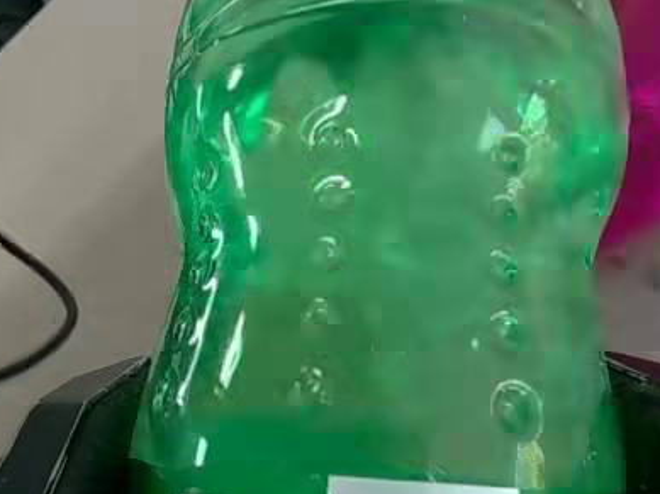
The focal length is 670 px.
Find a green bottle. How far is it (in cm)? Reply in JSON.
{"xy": [380, 467], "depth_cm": 6.0}
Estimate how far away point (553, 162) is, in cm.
7.2
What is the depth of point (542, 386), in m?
0.07
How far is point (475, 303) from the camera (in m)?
0.07
